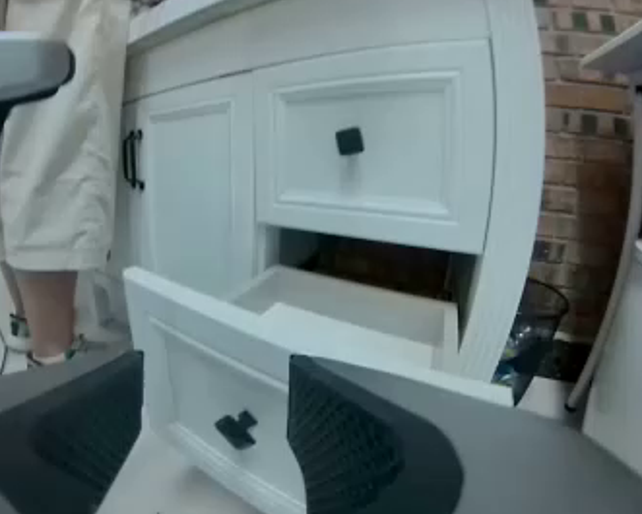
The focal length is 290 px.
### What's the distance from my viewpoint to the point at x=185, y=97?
Somewhere near 39.2 centimetres.

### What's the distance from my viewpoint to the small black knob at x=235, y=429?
Somewhere near 21.5 centimetres.

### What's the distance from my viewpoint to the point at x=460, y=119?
Somewhere near 28.3 centimetres.

